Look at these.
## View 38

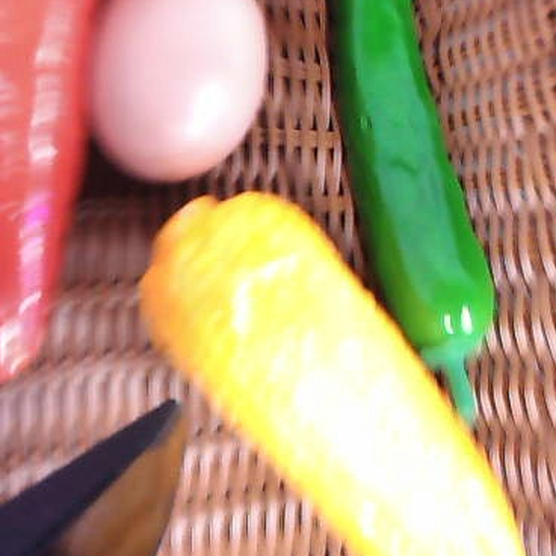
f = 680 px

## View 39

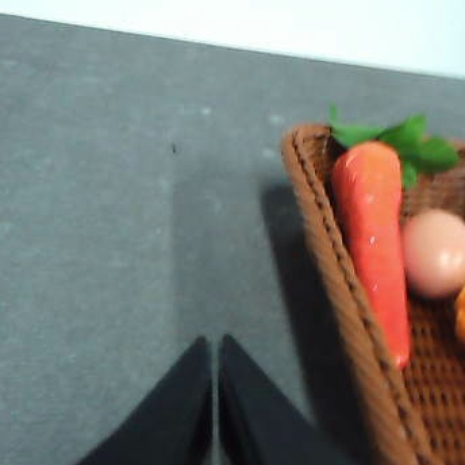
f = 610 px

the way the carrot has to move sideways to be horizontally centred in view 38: right.
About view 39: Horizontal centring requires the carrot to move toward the left.
